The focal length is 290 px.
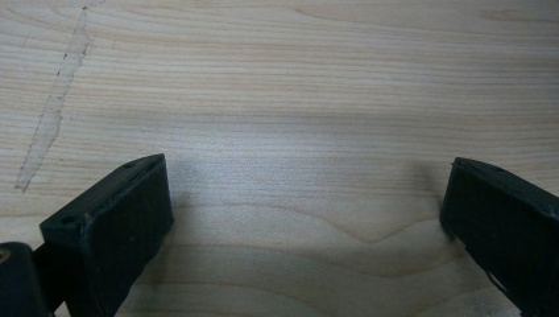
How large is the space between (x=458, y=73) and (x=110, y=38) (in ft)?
0.49

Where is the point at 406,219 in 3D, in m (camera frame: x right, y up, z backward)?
(0.040, -0.019, -0.090)

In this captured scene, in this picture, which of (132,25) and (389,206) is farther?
(132,25)

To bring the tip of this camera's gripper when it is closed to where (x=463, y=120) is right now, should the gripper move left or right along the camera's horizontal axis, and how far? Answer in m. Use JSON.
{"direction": "right", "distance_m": 0.058}

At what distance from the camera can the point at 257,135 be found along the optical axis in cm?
10.4

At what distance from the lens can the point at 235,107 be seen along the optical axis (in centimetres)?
10.9

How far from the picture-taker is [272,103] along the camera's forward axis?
10.9 cm

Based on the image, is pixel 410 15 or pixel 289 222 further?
pixel 410 15

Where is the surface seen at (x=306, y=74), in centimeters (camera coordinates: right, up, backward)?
(1.1, 3.4, -11.6)

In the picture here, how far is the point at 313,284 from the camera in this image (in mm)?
83

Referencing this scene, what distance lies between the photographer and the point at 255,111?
0.11 metres

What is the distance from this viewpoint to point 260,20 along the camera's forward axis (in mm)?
130

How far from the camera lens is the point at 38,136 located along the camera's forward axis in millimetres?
107

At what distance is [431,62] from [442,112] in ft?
0.09

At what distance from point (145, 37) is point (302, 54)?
0.07 metres

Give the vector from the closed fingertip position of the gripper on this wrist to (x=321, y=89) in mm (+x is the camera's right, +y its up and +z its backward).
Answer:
(6, 29, -1)

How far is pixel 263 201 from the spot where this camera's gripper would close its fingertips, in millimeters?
26

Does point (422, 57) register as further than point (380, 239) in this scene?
Yes

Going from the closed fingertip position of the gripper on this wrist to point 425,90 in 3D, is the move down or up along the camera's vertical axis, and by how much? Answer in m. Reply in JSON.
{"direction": "up", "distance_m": 0.029}

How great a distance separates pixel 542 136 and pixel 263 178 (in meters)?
0.10

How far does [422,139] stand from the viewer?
0.10 metres

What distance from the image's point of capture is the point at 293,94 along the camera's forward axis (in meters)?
0.11

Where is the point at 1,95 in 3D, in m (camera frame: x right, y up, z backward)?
(-0.113, 0.026, -0.116)

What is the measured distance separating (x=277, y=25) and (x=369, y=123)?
0.204ft

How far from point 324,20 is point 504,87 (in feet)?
0.26
